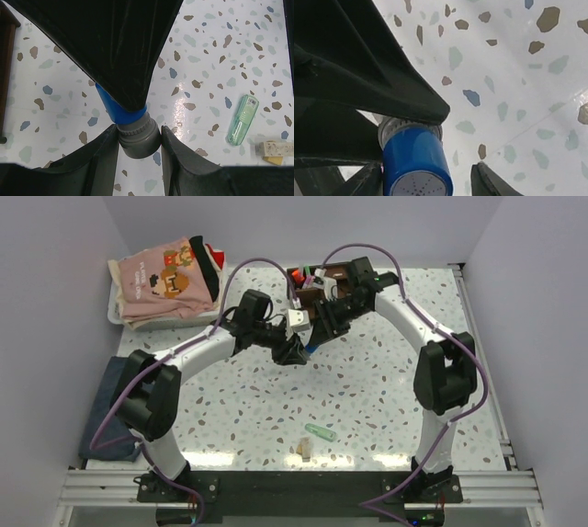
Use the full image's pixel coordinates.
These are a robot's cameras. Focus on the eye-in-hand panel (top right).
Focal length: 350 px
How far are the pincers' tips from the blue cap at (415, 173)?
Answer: Approx. 2 cm.
